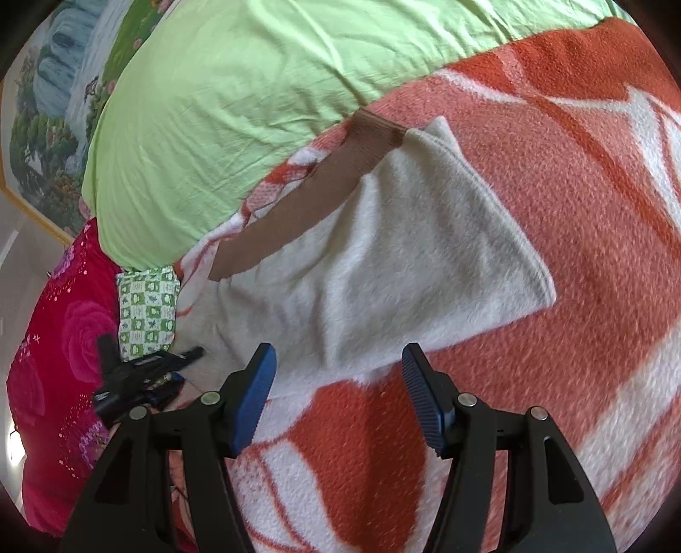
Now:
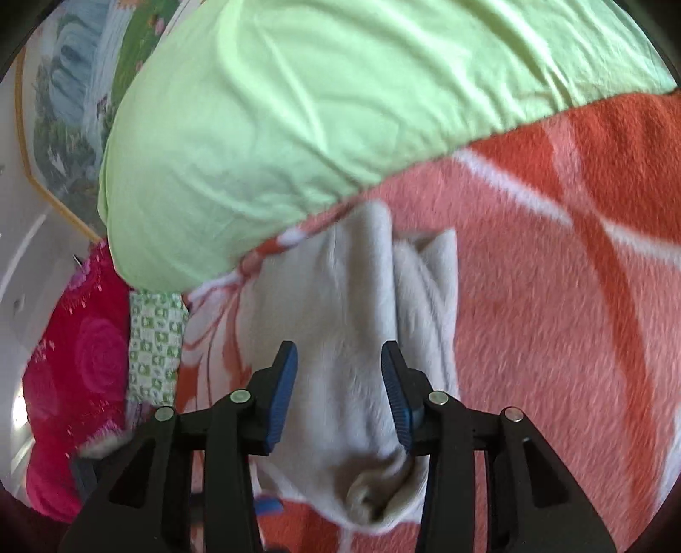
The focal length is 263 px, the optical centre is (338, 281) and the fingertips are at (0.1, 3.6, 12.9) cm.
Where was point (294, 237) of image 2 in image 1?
[306, 156]
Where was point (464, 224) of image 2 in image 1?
[450, 116]
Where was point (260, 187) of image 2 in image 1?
[280, 108]
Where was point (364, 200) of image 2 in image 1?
[369, 111]
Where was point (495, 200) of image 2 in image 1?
[469, 98]
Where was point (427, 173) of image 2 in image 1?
[417, 85]
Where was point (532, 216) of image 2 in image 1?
[498, 104]
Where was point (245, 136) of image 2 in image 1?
[273, 64]
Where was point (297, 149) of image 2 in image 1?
[319, 70]
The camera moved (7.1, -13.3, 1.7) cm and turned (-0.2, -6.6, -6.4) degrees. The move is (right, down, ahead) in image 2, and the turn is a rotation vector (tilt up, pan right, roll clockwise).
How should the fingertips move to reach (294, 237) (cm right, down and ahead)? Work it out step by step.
In image 1: (306, 156)
Lens distortion: too large to triangulate
Depth by eye ≈ 34.8 cm
Right of the camera ≈ -5.9 cm
Down from the camera ≈ -6.0 cm
From the fingertips = (right, down, depth) − fingertips = (-5.9, -6.0, 34.8) − (0.1, 3.6, 12.9) = (-6.0, -9.6, 21.9) cm
Between the fingers? no
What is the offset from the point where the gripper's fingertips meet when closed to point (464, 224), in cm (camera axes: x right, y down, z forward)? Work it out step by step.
In image 1: (450, 116)
Lens distortion: too large to triangulate
Depth by eye ≈ 21.7 cm
Right of the camera ≈ 11.6 cm
Down from the camera ≈ -5.3 cm
From the fingertips = (right, down, depth) − fingertips = (11.6, -5.3, 21.7) − (0.1, 3.6, 12.9) = (11.5, -8.9, 8.8) cm
Between the fingers? no
